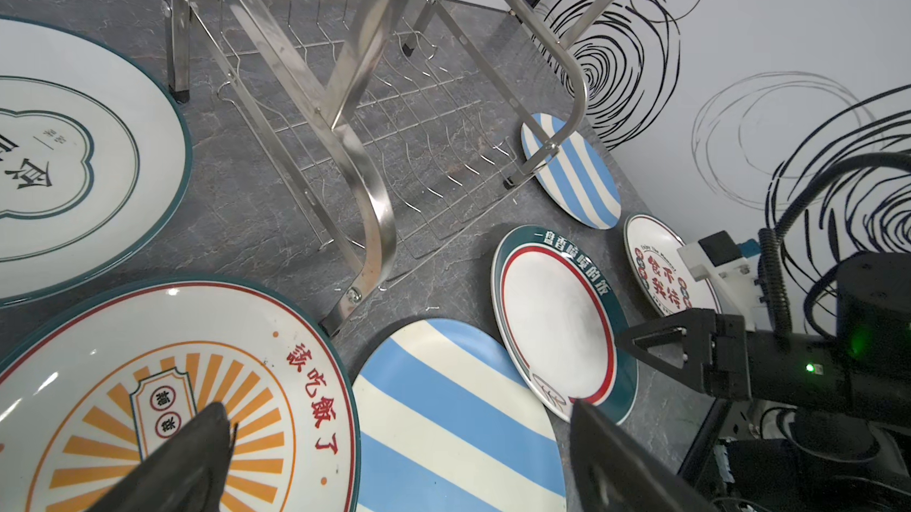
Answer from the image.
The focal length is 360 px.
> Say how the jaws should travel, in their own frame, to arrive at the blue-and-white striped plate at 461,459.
right by 1.9 inches / down by 7.9 inches / forward by 4.4 inches
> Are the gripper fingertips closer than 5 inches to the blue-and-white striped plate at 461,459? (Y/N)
N
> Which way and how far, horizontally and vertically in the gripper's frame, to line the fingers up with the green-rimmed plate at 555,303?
right by 7.1 inches / down by 7.4 inches
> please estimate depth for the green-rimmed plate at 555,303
around 16.4 inches
